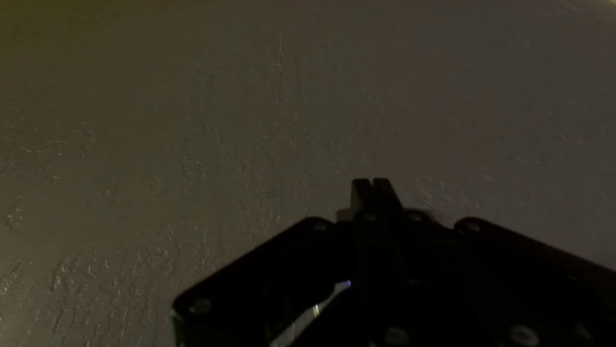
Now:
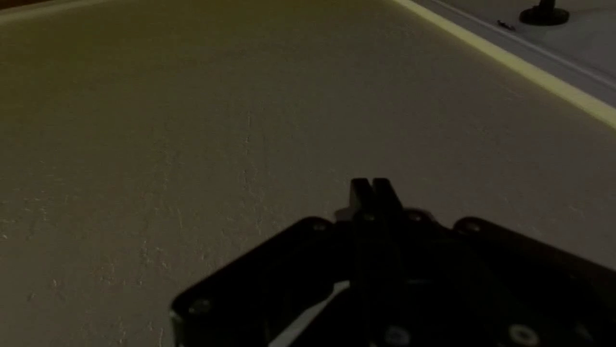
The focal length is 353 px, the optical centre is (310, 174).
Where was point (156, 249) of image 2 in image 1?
[196, 163]
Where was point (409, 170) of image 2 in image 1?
[447, 87]
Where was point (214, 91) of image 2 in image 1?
[245, 17]
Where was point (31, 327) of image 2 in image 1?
[91, 227]
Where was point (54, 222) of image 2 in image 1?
[101, 141]
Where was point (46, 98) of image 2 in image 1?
[82, 30]
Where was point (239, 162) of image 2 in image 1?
[272, 84]
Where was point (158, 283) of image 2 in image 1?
[200, 191]
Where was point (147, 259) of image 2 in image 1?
[188, 171]
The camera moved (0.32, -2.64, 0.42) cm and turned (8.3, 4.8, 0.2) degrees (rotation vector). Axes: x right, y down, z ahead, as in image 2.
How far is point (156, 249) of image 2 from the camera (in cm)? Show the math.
Same point in image 1: (196, 163)
Lens distortion: small
Without the rotation = (196, 163) rotated by (-8.3, -4.8, -0.2) degrees = (162, 215)
Disparity in y = 215 − 249 = -34 px
Pixels from centre = 215 − 174 = 41 px
Depth = (focal length × move down − pixels from centre × move ahead) / disparity = (353 × (-2.64) − 41 × 0.42) / (-34) = (-931.92 − 17.22) / (-34) = -949.14 / (-34) = 27.9 cm
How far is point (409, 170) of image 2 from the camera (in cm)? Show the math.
Same point in image 1: (447, 87)
Lens distortion: small
Without the rotation = (447, 87) rotated by (-8.3, -4.8, -0.2) degrees = (411, 141)
Disparity in y = 141 − 170 = -29 px
Pixels from centre = 141 − 174 = -33 px
Depth = (focal length × move down − pixels from centre × move ahead) / disparity = (353 × (-2.64) − (-33) × 0.42) / (-29) = (-931.92 − (-13.86)) / (-29) = -918.06 / (-29) = 31.7 cm
